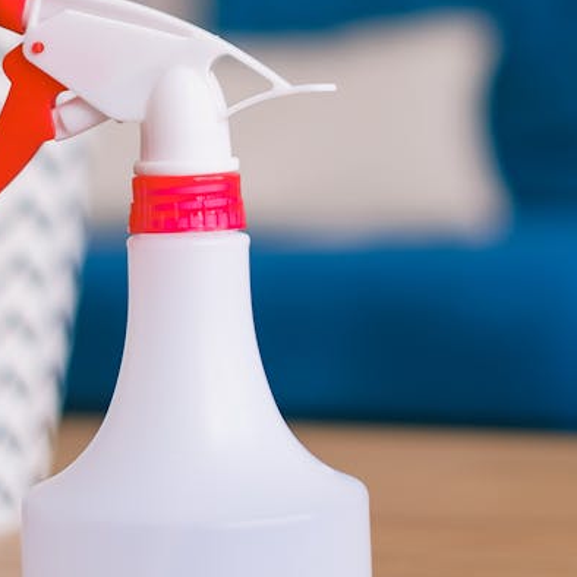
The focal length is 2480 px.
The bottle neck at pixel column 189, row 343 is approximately 4 cm in width.
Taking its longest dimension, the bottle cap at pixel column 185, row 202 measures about 3 cm.
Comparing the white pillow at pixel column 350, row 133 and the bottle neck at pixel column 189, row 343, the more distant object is the white pillow.
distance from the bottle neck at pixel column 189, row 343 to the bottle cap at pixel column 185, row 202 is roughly 4 cm
